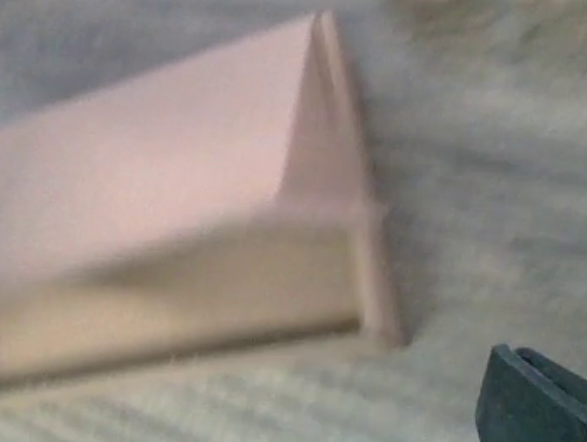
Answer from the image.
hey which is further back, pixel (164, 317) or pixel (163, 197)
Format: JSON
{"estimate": "pixel (164, 317)"}
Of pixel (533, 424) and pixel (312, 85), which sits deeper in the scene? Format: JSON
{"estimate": "pixel (312, 85)"}
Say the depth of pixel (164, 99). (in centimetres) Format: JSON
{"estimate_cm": 24.6}
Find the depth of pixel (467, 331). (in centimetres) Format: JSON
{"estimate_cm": 24.0}
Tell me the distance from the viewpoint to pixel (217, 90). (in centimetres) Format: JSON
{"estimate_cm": 23.4}
